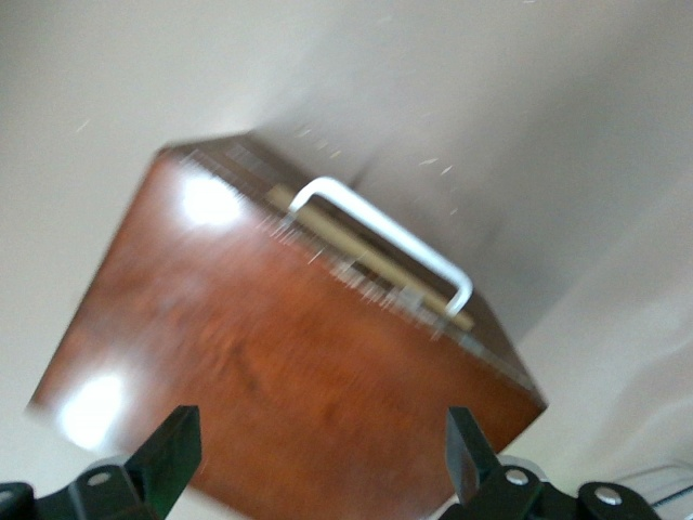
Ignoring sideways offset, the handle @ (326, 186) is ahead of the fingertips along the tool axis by one hundred ninety-eight millimetres.
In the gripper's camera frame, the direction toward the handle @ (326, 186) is up.
